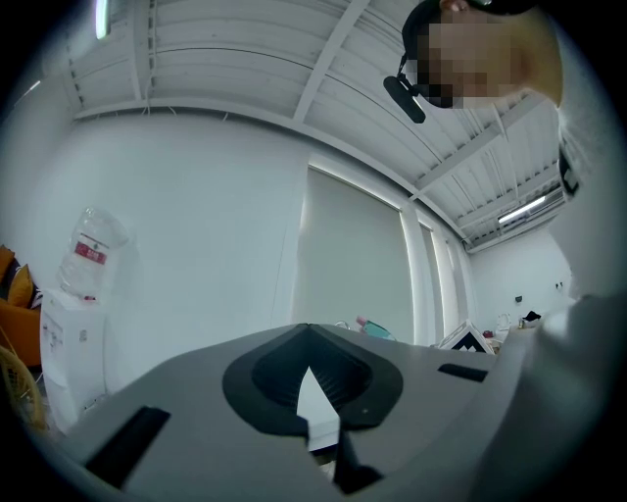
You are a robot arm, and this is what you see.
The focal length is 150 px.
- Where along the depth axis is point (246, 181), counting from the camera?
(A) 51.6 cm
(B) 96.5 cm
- B
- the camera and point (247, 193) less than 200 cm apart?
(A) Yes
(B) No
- A
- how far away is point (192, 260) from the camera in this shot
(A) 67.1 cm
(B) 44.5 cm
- A
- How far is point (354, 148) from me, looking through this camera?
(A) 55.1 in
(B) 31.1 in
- A
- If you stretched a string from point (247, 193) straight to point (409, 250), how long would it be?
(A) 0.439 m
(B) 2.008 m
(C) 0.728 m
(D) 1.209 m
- B
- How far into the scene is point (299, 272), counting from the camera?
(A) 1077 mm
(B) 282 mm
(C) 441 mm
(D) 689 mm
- A
